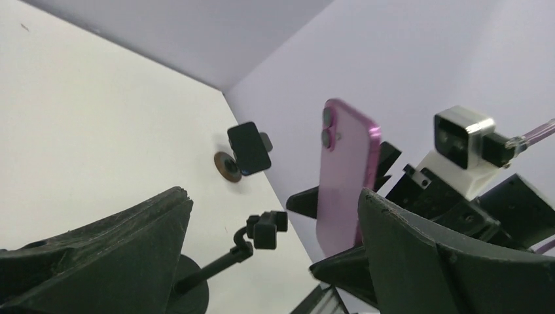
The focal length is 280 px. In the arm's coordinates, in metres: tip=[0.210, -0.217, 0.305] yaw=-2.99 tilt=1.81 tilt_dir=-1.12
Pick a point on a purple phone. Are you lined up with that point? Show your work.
Purple phone: pixel (351, 133)
Going straight down, the gripper lands: below the image
Gap right in the image ≈ 0.023 m
Gap up in the image ≈ 0.048 m
Image right, in the arm's axes = (cos(yaw), sin(yaw)) = (cos(-2.99), sin(-2.99)) = (-0.989, -0.151)
Image up, in the arm's axes = (-sin(yaw), cos(yaw)) = (0.151, -0.989)
Move = gap right × image right + gap up × image up = 0.023 × (-0.989, -0.151) + 0.048 × (0.151, -0.989) = (-0.015, -0.051) m
Goal = tip + move = (0.210, -0.217) + (-0.015, -0.051) = (0.195, -0.268) m
Length of the move = √((-0.015)² + (-0.051)²) = 0.053 m
Lined up (within 0.02 m)? 0.053 ≥ 0.02, so no
